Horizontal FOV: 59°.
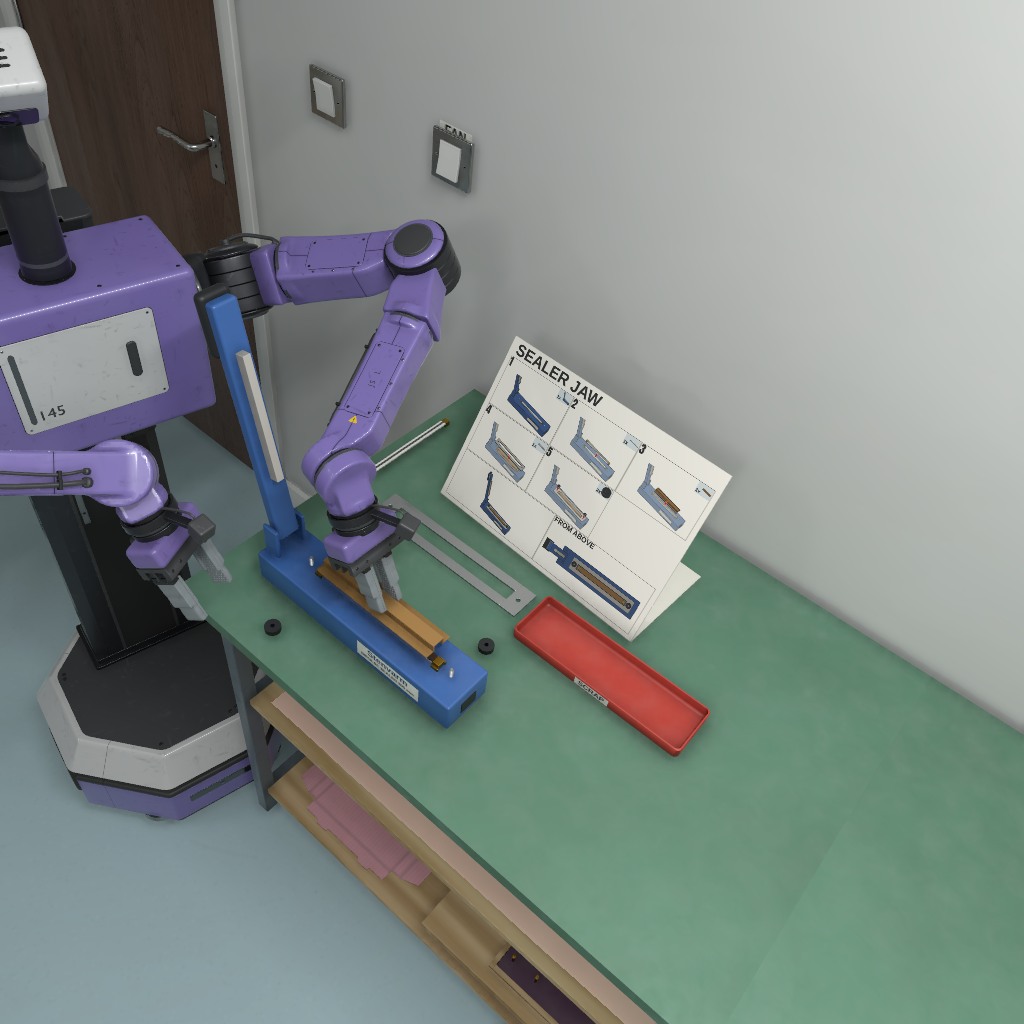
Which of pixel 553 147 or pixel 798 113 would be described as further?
pixel 553 147

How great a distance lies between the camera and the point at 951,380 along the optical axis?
114.6 centimetres

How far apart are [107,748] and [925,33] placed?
1.78 m

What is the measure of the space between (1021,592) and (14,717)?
2.05 meters

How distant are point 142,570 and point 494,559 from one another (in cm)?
55.5

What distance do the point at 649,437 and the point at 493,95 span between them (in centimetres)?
57.7

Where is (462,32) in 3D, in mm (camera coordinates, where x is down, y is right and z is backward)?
(-721, -74, -1351)

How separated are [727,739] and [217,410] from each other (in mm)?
1861

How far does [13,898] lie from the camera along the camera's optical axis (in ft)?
5.91

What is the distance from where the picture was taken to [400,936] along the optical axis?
183.1 centimetres

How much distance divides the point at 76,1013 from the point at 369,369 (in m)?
1.38

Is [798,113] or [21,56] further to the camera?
[798,113]

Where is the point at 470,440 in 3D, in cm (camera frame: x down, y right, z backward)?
(-12.0, -7.0, -150.6)

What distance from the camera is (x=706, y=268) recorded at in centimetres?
129.2

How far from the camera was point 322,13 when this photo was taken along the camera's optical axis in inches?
59.63

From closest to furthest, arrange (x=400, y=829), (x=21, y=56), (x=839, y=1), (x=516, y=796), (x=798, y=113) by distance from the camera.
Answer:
(x=21, y=56) → (x=839, y=1) → (x=798, y=113) → (x=516, y=796) → (x=400, y=829)

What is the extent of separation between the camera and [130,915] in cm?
180.3

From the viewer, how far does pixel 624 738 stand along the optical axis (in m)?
1.27

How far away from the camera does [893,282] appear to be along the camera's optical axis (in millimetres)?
1128

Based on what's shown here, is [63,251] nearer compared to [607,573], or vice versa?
[63,251]

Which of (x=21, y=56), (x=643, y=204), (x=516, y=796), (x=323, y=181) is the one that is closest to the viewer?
(x=21, y=56)

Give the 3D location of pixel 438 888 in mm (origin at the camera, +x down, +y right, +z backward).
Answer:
(757, -148, -1806)

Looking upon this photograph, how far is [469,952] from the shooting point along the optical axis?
1.71 m
